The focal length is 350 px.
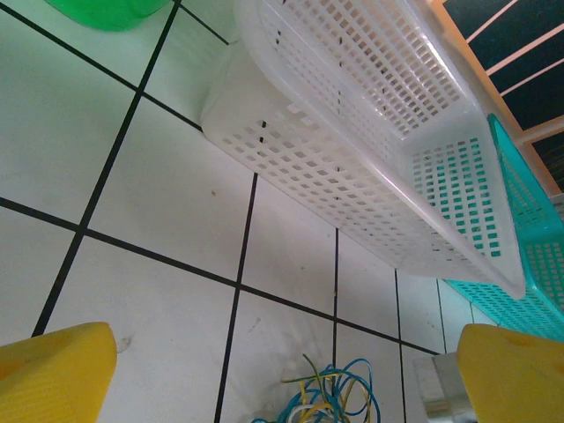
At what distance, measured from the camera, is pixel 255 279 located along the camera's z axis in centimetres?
24.1

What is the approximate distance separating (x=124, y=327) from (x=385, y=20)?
1.219 ft

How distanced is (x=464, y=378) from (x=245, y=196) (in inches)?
7.52

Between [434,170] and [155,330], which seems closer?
[155,330]

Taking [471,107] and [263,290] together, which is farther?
[471,107]

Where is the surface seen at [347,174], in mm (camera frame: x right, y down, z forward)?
(42, -24, 218)

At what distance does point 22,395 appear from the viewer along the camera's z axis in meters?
0.063

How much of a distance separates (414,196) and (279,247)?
10.7 centimetres

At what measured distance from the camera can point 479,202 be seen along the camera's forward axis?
38.1 centimetres

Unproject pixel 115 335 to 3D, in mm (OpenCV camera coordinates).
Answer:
(-81, 60, 171)

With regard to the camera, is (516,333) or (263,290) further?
(263,290)

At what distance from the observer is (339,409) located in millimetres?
246

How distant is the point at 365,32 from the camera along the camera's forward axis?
1.223 feet

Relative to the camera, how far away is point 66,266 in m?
0.165

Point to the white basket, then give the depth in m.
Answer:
(370,131), 0.426 m

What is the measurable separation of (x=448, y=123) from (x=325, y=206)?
0.873 feet

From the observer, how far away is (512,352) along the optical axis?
0.074 m

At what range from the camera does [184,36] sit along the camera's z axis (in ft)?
0.868
